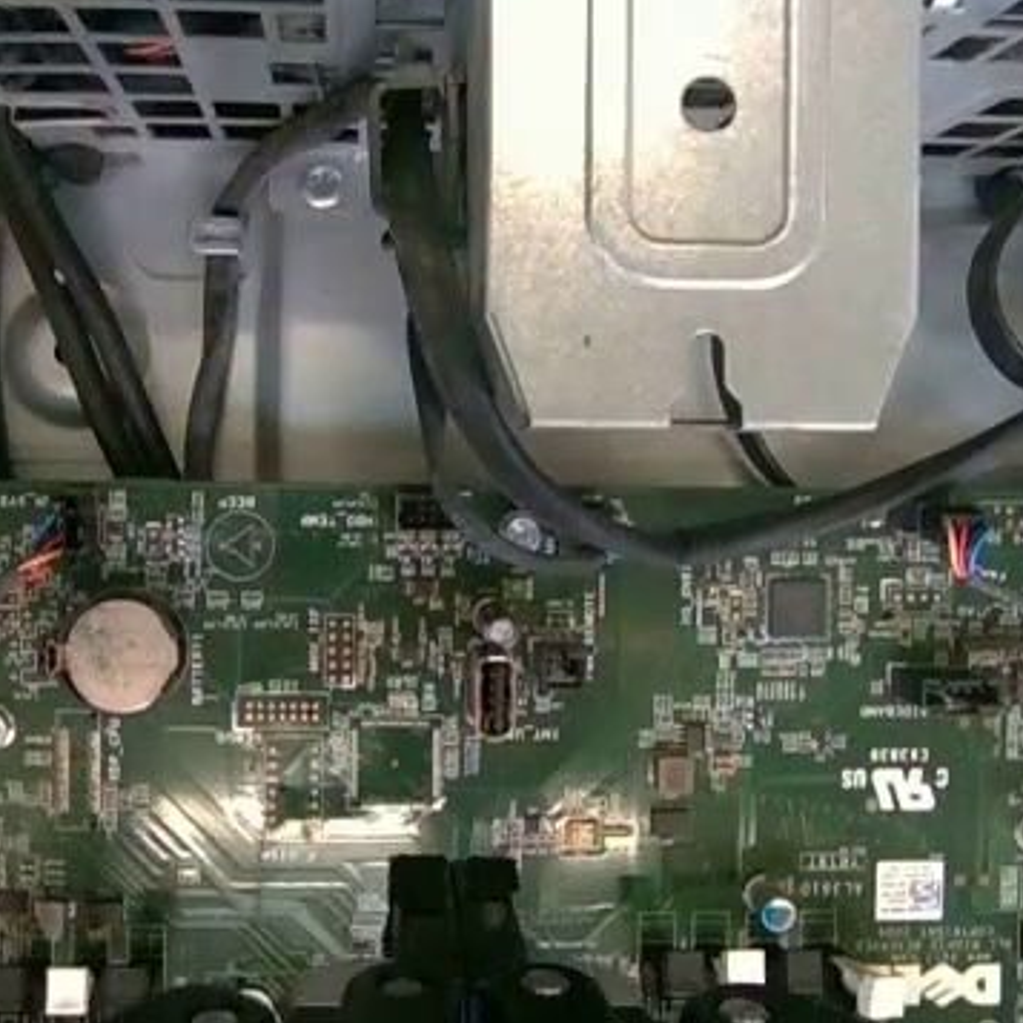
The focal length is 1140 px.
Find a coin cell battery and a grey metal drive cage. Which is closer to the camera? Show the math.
Coin cell battery: at (121, 654), depth ~ 19.8 cm
Grey metal drive cage: at (703, 110), depth ~ 12.6 cm
Compare the depths: 12.6 < 19.8
Closer to the camera: grey metal drive cage
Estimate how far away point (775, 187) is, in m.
0.12
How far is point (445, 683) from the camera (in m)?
0.21
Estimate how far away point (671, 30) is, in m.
0.12
